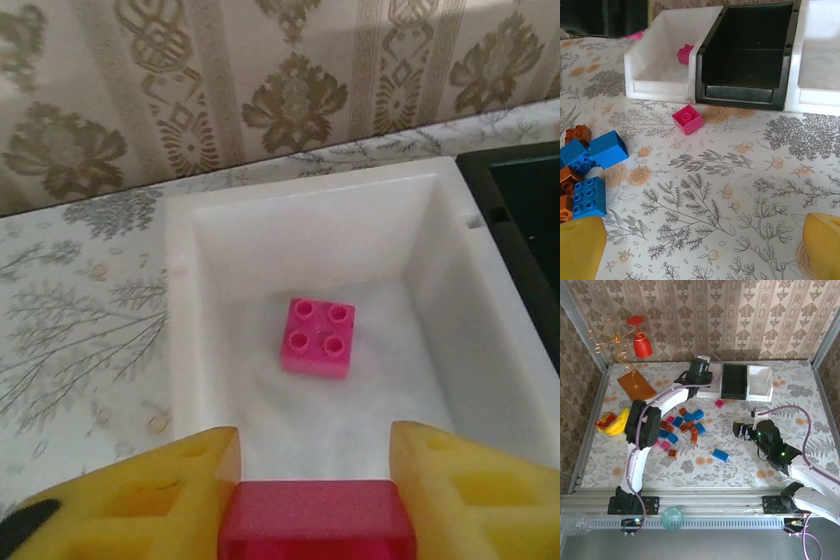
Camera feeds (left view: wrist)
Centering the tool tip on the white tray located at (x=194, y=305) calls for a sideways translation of 4.2 centimeters left.
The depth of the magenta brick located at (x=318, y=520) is 7.4 centimeters.
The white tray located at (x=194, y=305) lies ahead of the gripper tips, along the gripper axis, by 7.0 centimeters.
